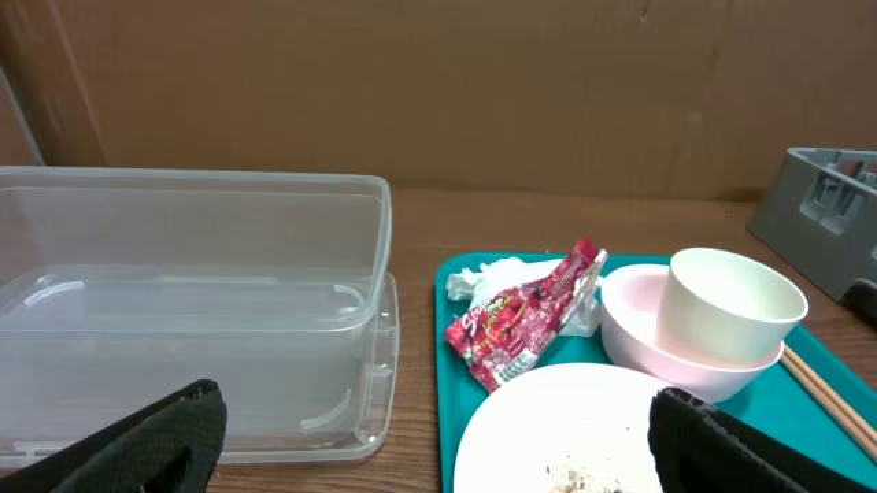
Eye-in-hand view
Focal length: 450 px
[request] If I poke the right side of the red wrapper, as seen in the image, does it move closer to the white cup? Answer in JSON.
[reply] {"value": "no"}
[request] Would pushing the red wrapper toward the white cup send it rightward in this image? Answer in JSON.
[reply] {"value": "yes"}
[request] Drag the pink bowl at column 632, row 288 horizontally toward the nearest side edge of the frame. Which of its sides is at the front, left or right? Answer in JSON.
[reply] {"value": "right"}
